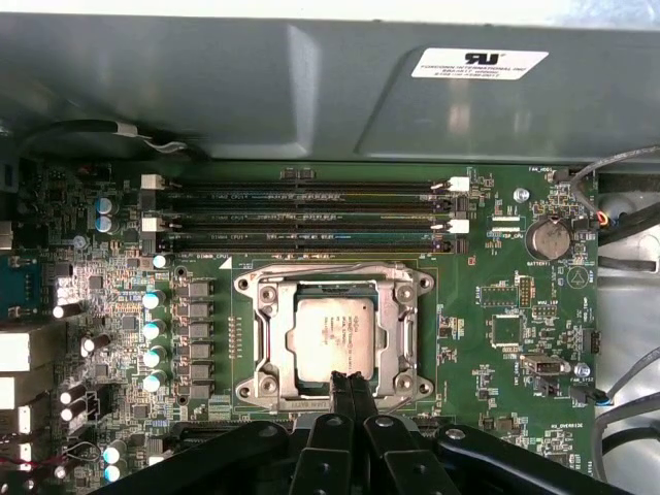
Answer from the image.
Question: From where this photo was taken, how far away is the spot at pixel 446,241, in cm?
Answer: approx. 20.7cm

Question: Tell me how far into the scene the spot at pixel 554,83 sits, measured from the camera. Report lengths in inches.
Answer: approx. 4.5in

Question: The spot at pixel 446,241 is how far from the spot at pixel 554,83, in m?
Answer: approx. 0.102m

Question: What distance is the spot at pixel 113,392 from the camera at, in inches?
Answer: approx. 8.3in

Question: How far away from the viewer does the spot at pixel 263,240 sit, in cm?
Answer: approx. 21.2cm

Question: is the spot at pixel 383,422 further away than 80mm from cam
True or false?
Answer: true

